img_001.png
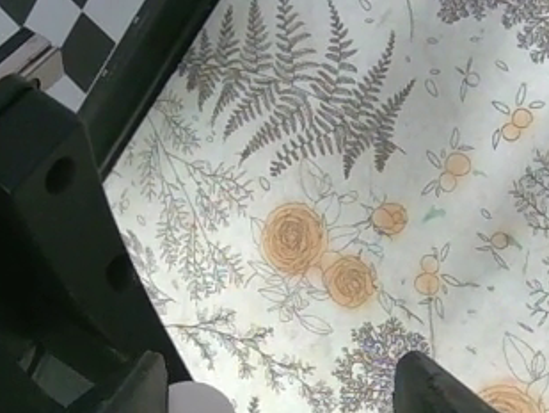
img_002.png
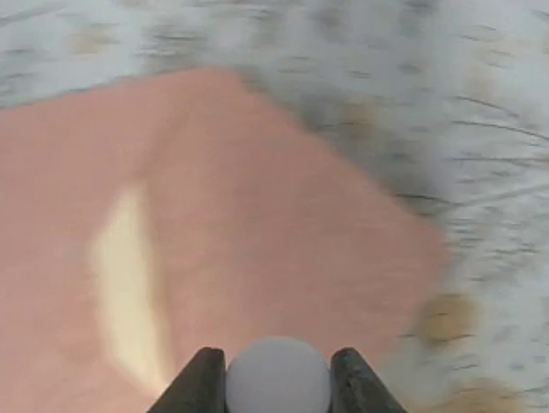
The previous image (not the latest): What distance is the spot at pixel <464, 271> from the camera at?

37.5 centimeters, roughly.

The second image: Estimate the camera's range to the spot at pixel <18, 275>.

Close to 30.5 centimeters.

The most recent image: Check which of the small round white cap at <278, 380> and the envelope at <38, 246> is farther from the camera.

The envelope sits farther back.

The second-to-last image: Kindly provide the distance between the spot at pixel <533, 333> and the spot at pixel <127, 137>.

It's about 26.9 centimeters.

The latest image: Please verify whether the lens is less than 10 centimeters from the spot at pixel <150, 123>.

no

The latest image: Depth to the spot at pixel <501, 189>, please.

It's 28.1 centimeters away.

